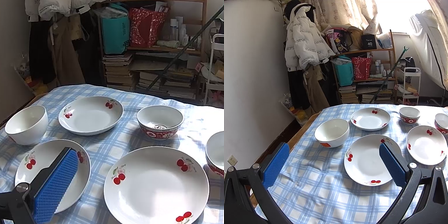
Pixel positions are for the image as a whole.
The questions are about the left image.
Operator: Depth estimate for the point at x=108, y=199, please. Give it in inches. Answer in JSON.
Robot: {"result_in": 11.5}
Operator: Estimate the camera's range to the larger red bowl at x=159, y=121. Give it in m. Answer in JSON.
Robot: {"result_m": 0.460}
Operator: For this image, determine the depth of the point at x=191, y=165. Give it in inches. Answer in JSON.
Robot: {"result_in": 12.3}
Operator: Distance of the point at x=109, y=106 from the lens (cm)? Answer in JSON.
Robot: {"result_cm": 55.5}
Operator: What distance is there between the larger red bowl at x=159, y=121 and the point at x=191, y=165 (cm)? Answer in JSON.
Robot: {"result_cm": 17.1}
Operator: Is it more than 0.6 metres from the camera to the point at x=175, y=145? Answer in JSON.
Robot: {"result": false}
